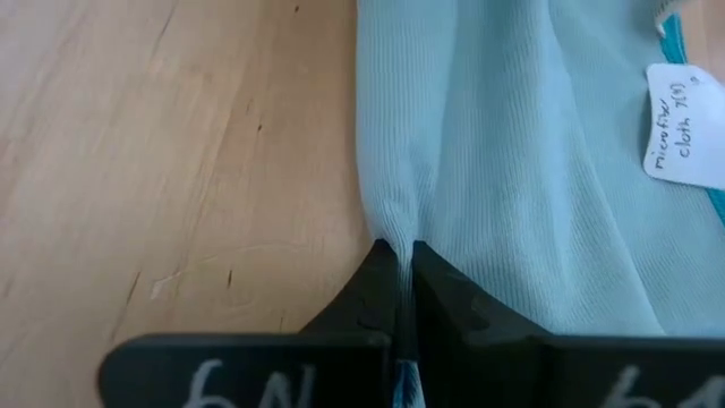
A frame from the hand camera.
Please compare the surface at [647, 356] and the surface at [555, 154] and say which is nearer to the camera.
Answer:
The surface at [647, 356]
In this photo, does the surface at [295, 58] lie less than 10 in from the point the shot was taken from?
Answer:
Yes
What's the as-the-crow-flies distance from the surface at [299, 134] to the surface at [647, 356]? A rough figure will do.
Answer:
4 in
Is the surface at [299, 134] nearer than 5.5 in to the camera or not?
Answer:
Yes
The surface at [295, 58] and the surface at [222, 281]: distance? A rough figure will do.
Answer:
3 in
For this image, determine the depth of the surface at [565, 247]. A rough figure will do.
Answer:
5 in
